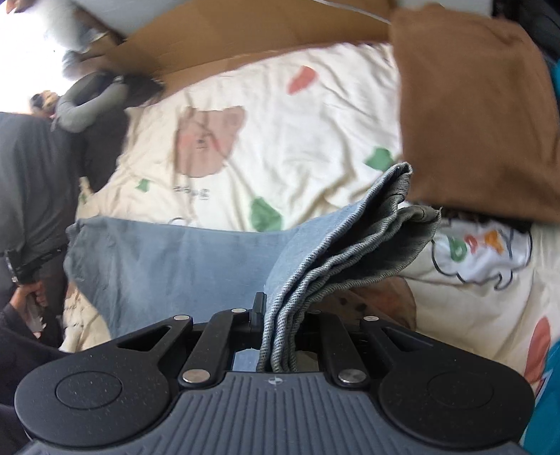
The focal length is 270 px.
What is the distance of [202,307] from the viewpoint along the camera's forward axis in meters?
0.468

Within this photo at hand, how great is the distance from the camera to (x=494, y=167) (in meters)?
0.246

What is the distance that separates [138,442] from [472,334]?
39.5cm

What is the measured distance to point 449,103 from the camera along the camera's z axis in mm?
258

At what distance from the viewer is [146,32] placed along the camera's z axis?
0.552m

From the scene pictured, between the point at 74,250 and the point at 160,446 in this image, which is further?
the point at 74,250

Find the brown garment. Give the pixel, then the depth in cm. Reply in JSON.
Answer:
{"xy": [475, 112], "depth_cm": 24.4}

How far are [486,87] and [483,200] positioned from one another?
15.3 centimetres

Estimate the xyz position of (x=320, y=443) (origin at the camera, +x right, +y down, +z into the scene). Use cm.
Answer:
(0.7, 3.9, 3.6)

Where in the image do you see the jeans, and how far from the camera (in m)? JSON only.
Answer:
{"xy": [179, 258], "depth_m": 0.517}

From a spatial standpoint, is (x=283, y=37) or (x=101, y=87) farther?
(x=101, y=87)

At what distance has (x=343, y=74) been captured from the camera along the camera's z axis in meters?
0.461

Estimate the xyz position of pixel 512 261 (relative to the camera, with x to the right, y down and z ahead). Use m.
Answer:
(0.328, 0.043, 0.267)

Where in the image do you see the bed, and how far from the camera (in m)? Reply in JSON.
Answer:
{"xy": [315, 144], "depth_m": 0.447}

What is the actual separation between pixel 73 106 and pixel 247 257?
2.636 feet

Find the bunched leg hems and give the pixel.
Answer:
(368,240)

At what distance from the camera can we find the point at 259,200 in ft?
1.519

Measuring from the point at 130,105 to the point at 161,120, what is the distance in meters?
0.181

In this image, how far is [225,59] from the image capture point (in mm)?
648

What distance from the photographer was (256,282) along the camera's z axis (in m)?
0.433

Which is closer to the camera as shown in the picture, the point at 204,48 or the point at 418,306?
the point at 418,306
